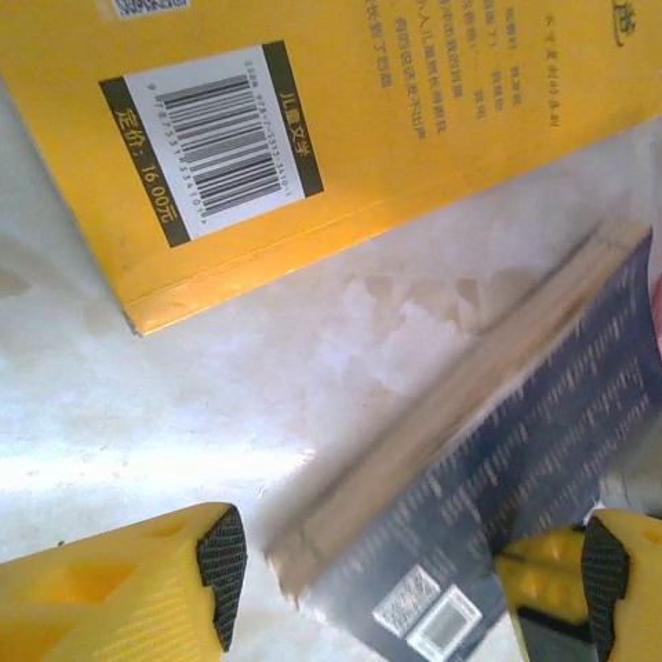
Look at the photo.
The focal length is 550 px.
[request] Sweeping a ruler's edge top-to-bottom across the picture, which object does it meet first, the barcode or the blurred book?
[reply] The barcode.
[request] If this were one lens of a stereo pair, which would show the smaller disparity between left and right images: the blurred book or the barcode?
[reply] The blurred book.
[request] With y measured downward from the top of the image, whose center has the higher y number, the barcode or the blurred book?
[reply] The blurred book.
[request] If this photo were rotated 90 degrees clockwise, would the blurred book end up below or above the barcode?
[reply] Below.
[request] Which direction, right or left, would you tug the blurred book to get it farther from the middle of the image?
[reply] Right.
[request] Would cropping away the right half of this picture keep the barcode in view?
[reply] Yes.
